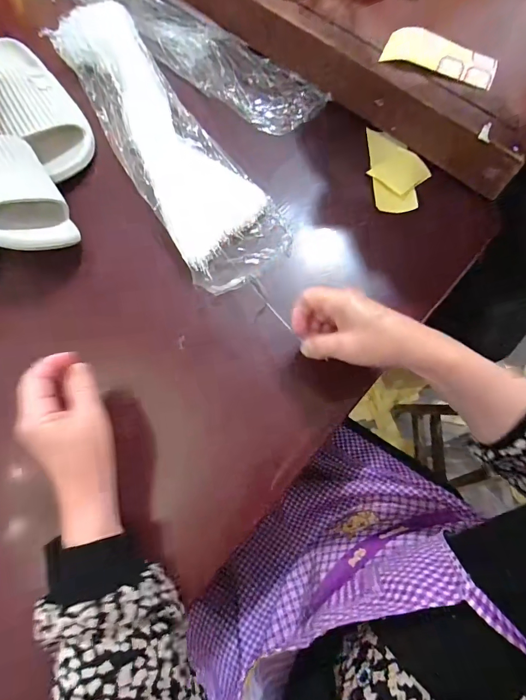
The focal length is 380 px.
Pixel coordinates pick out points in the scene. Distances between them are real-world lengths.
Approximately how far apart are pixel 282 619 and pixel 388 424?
2.623ft

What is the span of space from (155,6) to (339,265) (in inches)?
19.68

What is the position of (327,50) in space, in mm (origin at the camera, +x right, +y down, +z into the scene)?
(84, -394, 503)

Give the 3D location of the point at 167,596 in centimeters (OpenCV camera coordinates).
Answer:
(-8.2, 21.1, 32.8)

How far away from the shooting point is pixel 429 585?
0.846 feet

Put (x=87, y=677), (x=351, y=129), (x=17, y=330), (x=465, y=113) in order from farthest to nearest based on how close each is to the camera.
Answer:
1. (x=351, y=129)
2. (x=17, y=330)
3. (x=465, y=113)
4. (x=87, y=677)

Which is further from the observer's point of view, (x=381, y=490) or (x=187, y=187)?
(x=381, y=490)

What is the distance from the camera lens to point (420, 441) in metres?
1.05

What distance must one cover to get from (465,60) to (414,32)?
0.07 m

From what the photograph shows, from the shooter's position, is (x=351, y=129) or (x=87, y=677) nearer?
(x=87, y=677)

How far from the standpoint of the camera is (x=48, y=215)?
452 millimetres

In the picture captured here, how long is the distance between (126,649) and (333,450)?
38.5 centimetres

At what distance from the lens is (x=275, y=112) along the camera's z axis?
513mm

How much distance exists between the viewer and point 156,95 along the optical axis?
0.53 m

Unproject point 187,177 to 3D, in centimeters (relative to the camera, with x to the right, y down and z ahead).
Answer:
(-9.5, -21.9, 48.7)

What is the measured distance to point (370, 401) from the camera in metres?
1.18

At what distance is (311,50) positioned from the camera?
520 mm

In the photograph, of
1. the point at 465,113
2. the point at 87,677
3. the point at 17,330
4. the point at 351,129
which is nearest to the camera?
the point at 87,677

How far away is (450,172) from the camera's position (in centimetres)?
47.8

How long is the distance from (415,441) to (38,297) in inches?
38.43

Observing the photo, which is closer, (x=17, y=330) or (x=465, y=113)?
(x=465, y=113)

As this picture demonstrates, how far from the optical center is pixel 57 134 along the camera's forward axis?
0.49 metres

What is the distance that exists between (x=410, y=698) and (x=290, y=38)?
709 mm
